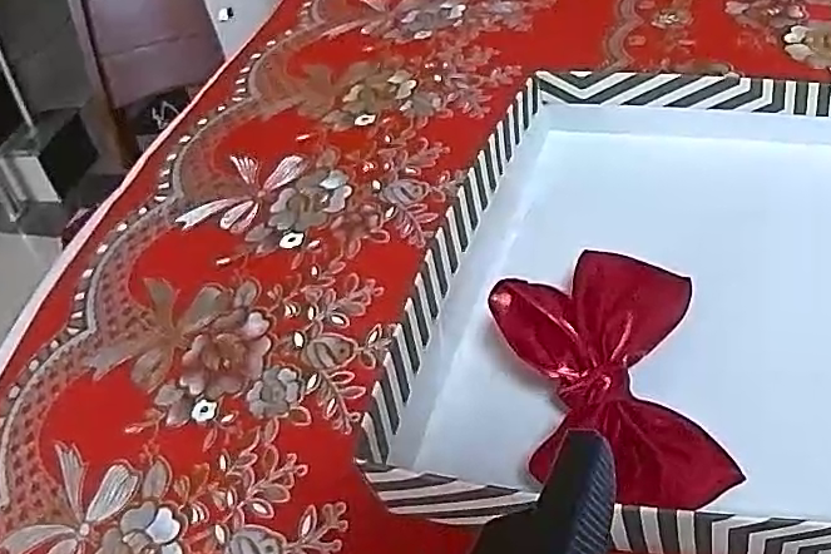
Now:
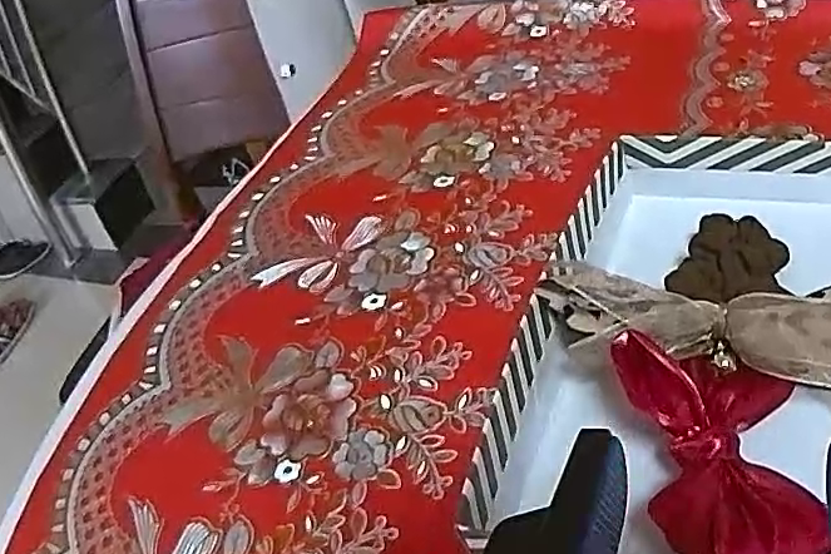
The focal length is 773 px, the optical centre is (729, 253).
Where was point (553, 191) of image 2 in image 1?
[471, 127]
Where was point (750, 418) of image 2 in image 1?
[638, 353]
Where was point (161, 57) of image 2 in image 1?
[101, 3]
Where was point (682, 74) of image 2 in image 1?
[606, 12]
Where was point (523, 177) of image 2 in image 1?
[442, 114]
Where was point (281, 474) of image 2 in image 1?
[198, 414]
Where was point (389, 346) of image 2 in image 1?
[304, 284]
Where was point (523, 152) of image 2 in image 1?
[444, 89]
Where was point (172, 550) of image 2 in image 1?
[95, 494]
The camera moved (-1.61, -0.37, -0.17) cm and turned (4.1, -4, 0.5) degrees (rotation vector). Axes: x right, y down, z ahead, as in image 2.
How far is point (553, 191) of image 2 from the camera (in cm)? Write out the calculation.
Same point in image 1: (471, 127)
Lens distortion: too large to triangulate
Depth ≈ 41.8 cm
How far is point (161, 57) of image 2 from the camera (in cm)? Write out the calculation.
Same point in image 1: (101, 3)
Lens distortion: too large to triangulate
Depth ≈ 87.9 cm
